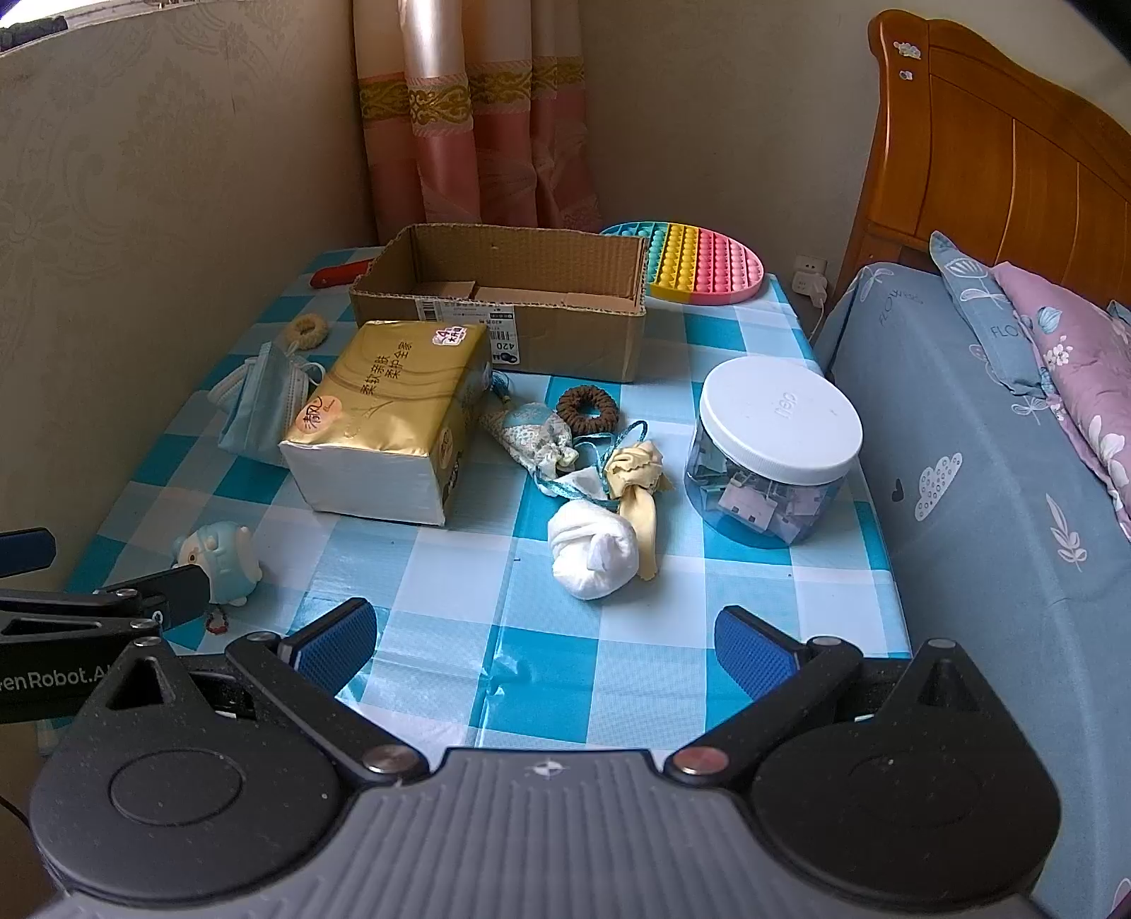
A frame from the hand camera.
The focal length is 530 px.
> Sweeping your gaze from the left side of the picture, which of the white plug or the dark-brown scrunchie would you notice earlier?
the dark-brown scrunchie
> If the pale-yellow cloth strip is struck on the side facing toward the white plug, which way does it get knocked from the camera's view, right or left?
left
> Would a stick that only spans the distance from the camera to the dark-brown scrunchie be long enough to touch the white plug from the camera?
no
